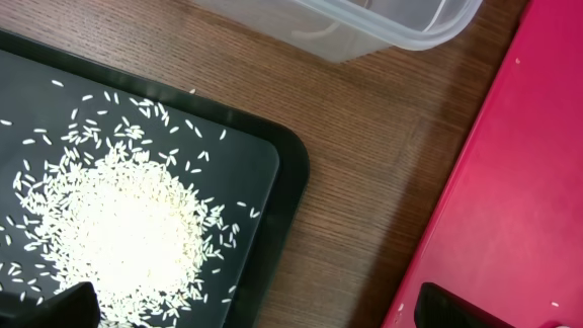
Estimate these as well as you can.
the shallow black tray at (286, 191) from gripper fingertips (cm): 12.5
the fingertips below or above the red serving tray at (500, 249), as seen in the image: below
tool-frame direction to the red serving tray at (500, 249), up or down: down
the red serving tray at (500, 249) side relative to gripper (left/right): right
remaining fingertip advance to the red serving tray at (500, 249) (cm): 12.6
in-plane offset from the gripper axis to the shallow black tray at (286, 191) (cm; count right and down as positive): [1.9, 2.8]
